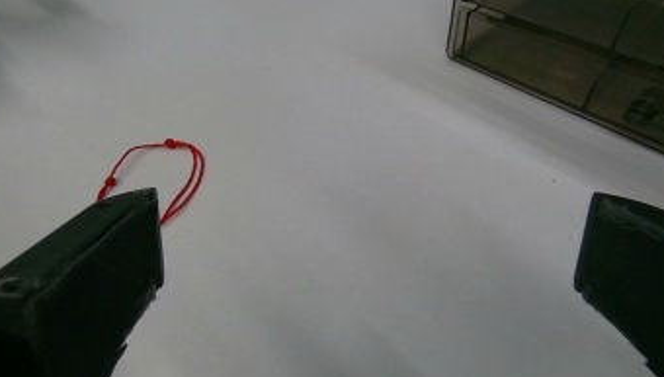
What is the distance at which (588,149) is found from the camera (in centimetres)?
19.8

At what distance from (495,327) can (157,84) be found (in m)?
0.23

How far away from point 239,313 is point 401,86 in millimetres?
149

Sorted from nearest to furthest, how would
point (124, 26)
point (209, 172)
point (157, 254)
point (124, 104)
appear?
1. point (157, 254)
2. point (209, 172)
3. point (124, 104)
4. point (124, 26)

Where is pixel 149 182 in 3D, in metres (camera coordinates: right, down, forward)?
(-0.090, -0.003, 0.209)

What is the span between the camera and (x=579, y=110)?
21.1 cm

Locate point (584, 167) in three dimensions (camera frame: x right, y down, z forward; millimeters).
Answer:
(114, -10, 192)

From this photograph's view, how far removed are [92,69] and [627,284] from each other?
12.23 inches

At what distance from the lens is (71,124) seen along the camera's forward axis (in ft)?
0.80

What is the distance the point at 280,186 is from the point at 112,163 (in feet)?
0.31

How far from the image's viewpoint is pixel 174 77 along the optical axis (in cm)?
26.5

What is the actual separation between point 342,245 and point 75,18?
30.7cm

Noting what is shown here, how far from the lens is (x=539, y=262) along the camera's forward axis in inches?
6.46

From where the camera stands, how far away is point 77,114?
9.83 inches

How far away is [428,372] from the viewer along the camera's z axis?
5.63 inches

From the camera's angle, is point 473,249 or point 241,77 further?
point 241,77

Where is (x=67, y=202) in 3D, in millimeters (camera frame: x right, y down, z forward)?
(-130, 7, 206)

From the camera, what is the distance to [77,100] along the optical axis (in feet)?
0.85

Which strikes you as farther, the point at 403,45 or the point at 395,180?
the point at 403,45

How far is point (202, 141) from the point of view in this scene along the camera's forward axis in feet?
0.73

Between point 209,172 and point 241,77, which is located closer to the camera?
point 209,172

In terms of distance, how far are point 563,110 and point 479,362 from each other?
14.0cm

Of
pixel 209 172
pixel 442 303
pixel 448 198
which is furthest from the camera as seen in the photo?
pixel 209 172
